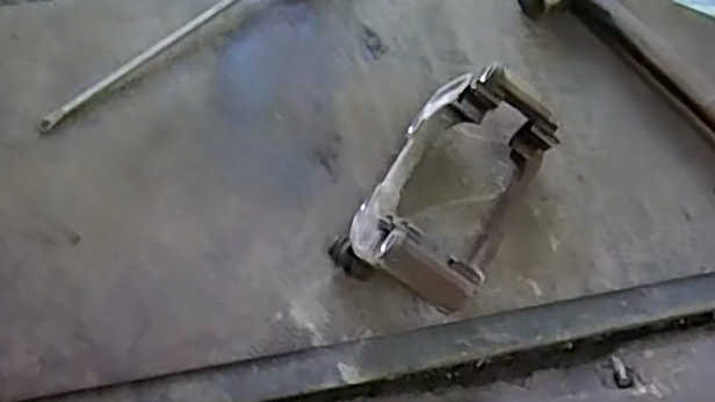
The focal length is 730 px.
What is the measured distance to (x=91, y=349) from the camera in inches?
21.30

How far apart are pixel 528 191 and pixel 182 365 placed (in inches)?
12.21

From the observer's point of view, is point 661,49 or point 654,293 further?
point 661,49

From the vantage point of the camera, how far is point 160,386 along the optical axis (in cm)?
54.0

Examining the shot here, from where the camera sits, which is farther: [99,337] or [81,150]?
[81,150]

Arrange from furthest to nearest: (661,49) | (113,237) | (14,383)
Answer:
(661,49) > (113,237) > (14,383)

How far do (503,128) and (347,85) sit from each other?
0.141 metres

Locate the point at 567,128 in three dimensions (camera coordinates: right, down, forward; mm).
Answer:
(183, -64, 639)

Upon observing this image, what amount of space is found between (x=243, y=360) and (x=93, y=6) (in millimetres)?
359

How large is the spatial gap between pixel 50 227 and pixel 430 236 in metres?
0.303

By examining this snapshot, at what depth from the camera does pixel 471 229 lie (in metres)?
0.596

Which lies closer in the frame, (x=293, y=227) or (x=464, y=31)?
(x=293, y=227)

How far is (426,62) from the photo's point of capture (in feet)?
2.169

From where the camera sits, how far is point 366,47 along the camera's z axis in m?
0.665

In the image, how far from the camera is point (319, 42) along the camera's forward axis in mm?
666

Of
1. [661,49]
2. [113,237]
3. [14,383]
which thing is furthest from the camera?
[661,49]

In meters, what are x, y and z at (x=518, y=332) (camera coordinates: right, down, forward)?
(0.125, 0.103, 0.569)

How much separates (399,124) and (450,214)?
0.091 metres

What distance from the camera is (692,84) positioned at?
2.030 feet

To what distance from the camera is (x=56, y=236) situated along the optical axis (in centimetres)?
57.7

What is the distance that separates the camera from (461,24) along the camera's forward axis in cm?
67.9

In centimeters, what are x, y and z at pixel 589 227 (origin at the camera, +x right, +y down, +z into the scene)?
(19.1, 2.2, 60.3)

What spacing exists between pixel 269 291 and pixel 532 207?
0.226 m
